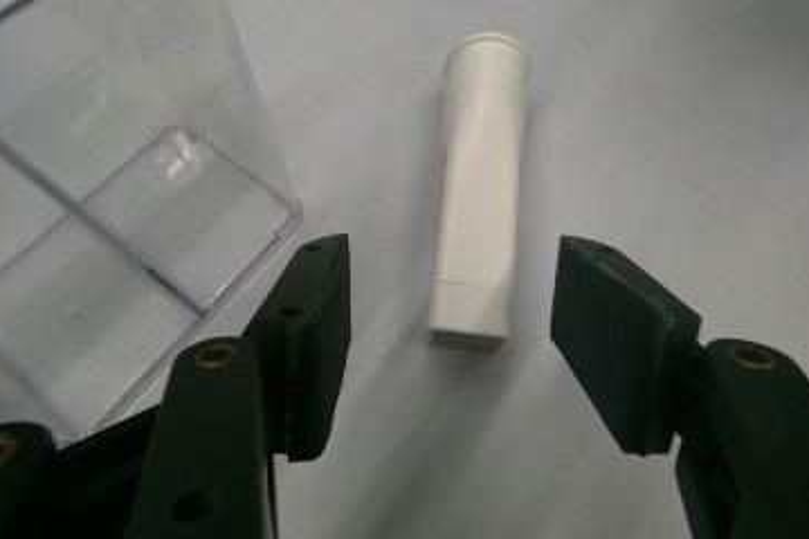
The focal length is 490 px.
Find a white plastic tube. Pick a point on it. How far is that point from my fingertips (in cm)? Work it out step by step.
Where the fingertips would meet: pixel (463, 278), depth ≈ 11.2 cm
White plastic tube: pixel (488, 64), depth ≈ 13.8 cm
Forward = object depth − fingertip depth = 13.8 − 11.2 = 2.6 cm
Right of the fingertips ≈ 0.9 cm
Down from the fingertips ≈ -6.0 cm
Total distance = √(forward² + right² + down²) = √(2.6² + 0.9² + (-6.0)²) = 6.6 cm
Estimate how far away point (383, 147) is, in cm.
15.5
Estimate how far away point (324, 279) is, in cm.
8.1
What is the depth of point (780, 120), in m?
0.163
